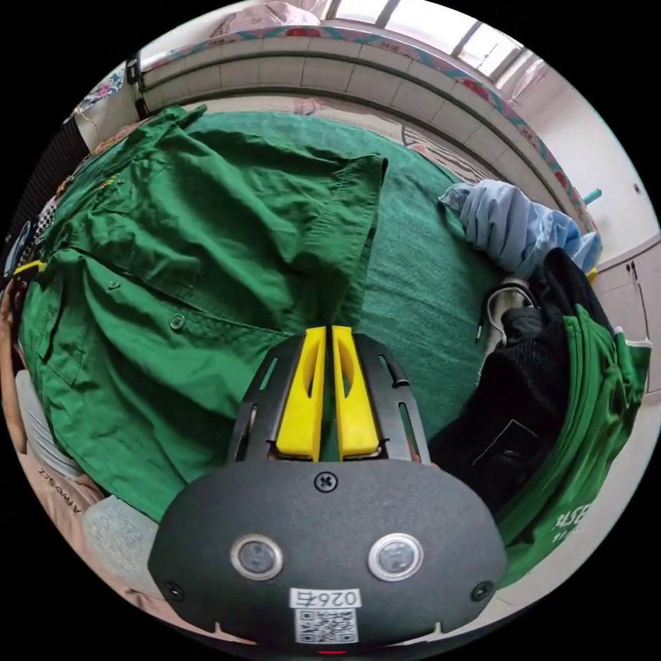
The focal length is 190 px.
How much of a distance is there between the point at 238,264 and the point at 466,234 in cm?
41.5

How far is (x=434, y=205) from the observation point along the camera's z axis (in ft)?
1.063

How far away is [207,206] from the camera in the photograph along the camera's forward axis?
0.709 feet

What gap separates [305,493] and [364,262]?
0.267 m

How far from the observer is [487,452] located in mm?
165

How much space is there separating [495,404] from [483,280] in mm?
259

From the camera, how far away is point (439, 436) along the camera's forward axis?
242 mm

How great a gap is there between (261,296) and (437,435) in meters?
0.312

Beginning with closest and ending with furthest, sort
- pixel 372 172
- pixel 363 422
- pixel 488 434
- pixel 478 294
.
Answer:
pixel 363 422
pixel 488 434
pixel 372 172
pixel 478 294

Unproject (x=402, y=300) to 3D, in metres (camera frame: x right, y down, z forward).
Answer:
(0.100, -0.052, 0.266)

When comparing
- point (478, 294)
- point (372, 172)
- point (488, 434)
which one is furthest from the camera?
point (478, 294)

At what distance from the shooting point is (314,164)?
25.6 cm

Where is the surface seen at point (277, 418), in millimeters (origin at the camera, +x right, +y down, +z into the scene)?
(-22, 32, 69)

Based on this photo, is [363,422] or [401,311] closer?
[363,422]

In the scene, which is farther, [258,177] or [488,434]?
[258,177]

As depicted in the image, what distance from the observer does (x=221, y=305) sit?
207 millimetres

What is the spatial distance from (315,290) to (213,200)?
0.716 feet

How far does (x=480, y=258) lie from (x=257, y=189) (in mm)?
445

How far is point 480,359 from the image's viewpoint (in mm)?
286

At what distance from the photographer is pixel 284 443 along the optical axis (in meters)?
0.062

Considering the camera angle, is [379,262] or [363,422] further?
[379,262]

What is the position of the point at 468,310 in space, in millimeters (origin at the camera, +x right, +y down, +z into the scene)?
(242, -46, 294)

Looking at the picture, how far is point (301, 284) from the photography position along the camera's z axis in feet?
0.741
